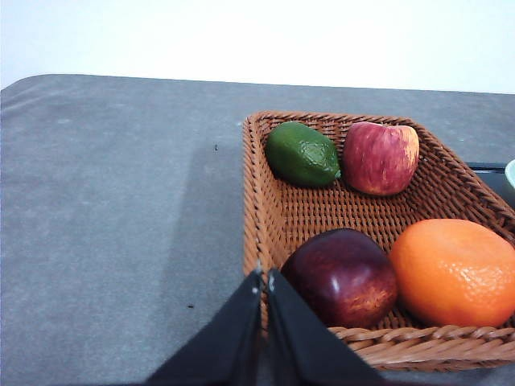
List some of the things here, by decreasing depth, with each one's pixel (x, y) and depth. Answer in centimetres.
1. green avocado: [298, 153], 34.9 cm
2. red apple: [377, 159], 33.1 cm
3. brown wicker basket: [280, 216], 32.3 cm
4. orange fruit: [448, 271], 20.8 cm
5. red apple: [343, 275], 19.7 cm

